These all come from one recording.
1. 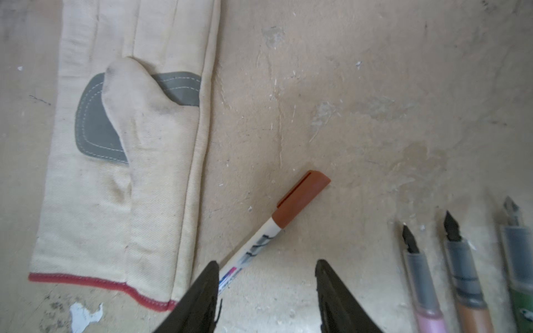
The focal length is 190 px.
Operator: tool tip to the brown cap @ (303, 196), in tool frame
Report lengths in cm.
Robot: 2.5 cm to the right, then 1.9 cm up, then 3.4 cm forward
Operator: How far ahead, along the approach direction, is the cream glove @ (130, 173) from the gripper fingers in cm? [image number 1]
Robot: 5.6 cm
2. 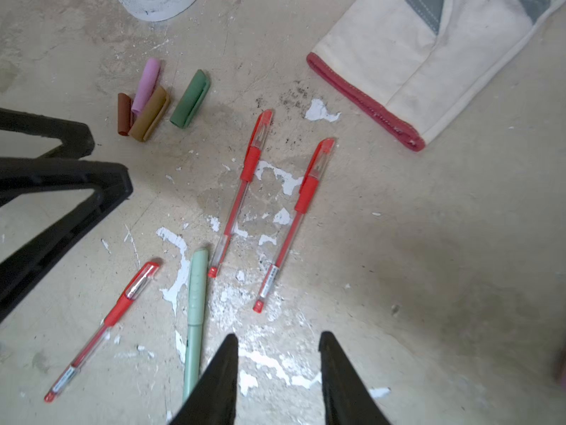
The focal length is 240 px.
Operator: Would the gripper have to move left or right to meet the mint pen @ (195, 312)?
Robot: left
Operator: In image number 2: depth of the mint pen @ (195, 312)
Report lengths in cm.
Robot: 19.6 cm
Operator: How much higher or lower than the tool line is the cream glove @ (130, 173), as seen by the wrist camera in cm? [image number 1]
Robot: 2.3 cm up
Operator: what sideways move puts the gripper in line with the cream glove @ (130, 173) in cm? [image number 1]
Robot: 9.5 cm to the left
